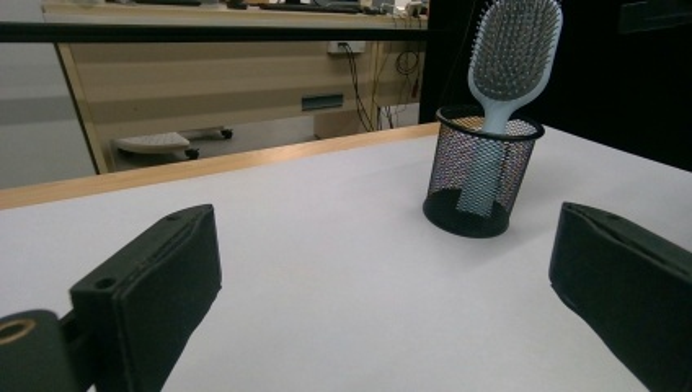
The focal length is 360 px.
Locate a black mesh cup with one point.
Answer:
(480, 170)

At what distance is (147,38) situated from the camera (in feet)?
2.968

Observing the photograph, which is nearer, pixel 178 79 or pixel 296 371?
pixel 296 371

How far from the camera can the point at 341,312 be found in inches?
9.25

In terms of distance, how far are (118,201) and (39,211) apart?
61mm

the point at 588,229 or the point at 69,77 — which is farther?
the point at 69,77

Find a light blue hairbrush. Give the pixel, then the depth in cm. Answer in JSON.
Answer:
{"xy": [511, 56], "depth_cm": 31.5}

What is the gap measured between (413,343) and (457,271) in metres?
0.083

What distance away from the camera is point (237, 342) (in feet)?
0.691

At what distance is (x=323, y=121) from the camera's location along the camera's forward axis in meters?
2.108

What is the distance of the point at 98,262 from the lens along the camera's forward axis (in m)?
0.263

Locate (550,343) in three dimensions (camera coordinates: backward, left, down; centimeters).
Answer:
(-22.1, -12.8, 9.3)

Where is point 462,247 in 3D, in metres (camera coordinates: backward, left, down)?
(-0.305, -0.100, 0.044)

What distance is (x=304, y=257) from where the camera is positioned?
0.283 m

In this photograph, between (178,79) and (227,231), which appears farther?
(178,79)

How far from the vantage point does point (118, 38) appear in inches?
34.39

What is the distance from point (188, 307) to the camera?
0.250ft

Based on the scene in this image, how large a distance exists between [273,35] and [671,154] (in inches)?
41.91

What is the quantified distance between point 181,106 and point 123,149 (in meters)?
0.689
